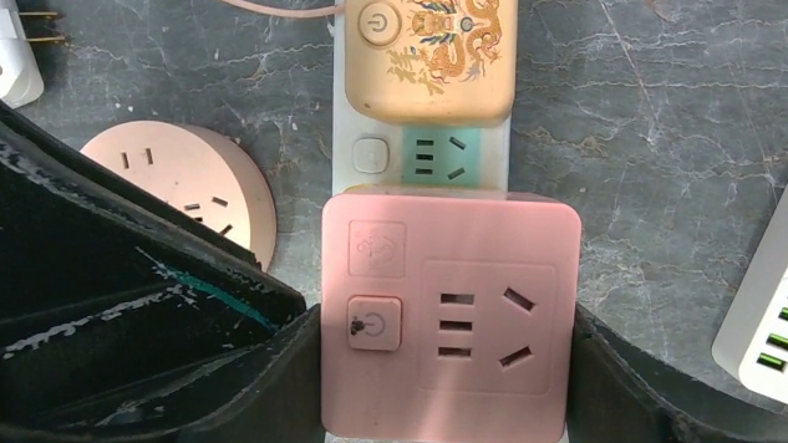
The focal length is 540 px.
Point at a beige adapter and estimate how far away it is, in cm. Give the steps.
Location: (426, 34)
Opposite edges: (345, 39), (514, 39)
Span in pixels = 514 - 345 = 169 px
True span ≈ 5.5 cm
Distance from the camera = focal length × true span / span in pixels = 540 × 5.5 / 169 = 17.6 cm
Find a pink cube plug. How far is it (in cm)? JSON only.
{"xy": [451, 314], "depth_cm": 12.4}
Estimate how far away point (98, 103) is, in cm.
28.0
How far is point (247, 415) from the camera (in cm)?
8.3
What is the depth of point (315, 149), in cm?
27.1
